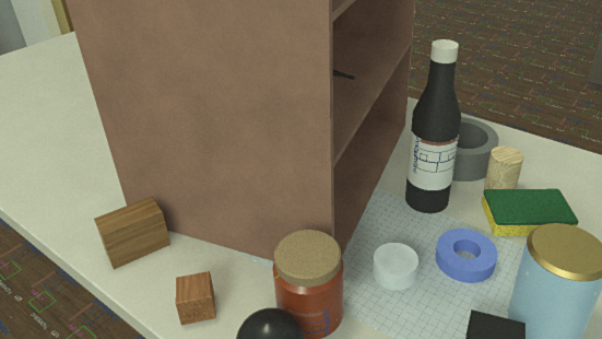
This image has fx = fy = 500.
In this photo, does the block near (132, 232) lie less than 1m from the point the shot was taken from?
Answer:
yep
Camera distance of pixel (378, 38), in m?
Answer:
roughly 0.77m
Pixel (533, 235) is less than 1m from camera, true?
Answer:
yep
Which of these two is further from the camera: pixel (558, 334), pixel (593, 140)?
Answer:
pixel (593, 140)
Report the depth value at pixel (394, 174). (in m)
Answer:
roughly 0.75m
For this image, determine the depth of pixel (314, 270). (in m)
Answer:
roughly 0.48m
